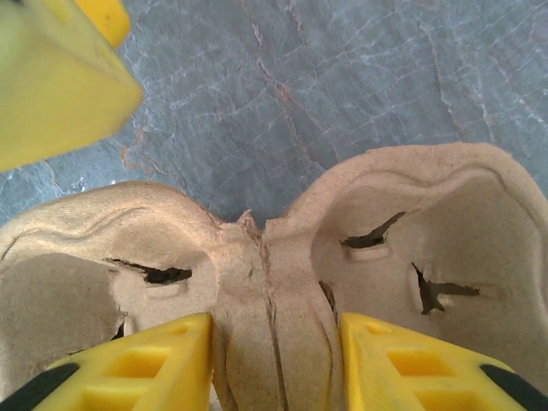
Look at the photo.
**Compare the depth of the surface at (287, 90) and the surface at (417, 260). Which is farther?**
It's the surface at (287, 90).

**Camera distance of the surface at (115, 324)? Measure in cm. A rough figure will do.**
Its depth is about 12 cm.

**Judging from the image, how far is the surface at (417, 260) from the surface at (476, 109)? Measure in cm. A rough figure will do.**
Approximately 13 cm.

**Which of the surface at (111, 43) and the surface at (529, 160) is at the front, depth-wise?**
The surface at (111, 43) is in front.

